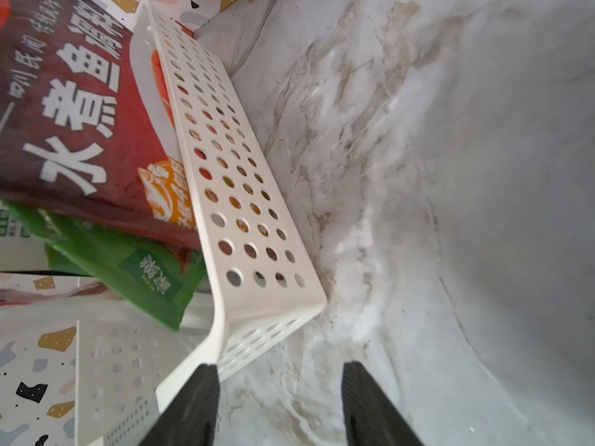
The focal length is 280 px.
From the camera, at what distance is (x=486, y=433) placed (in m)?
0.116

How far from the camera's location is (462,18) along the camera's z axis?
0.140 m

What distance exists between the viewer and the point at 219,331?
0.106 meters

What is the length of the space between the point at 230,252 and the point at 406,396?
4.09 inches

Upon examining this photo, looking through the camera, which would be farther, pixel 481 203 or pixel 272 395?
pixel 272 395

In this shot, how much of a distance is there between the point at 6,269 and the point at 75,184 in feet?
0.274

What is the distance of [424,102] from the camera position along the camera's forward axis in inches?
5.80

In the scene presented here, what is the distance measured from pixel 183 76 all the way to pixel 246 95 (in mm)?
69

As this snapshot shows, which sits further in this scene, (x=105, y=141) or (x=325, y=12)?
(x=325, y=12)

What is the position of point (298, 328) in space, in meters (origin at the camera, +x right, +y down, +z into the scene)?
(0.000, 0.063, 0.181)

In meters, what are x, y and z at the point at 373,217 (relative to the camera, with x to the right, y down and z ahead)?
(0.041, -0.003, 0.158)

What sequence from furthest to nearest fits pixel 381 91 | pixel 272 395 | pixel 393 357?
pixel 272 395 → pixel 381 91 → pixel 393 357

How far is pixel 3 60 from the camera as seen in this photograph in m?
0.101

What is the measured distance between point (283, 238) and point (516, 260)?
4.40 inches

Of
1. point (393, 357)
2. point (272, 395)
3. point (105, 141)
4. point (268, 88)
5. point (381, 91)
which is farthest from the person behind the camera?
point (268, 88)

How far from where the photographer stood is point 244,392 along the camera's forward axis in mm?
207

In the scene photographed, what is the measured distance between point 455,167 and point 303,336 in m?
0.122

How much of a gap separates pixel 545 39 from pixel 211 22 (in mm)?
327

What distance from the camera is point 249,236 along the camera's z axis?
14.4cm

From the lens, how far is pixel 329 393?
0.532 feet

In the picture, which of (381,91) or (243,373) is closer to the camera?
(381,91)

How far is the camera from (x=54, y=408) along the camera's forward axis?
0.473 m

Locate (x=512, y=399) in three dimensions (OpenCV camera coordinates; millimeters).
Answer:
(81, 62, 112)
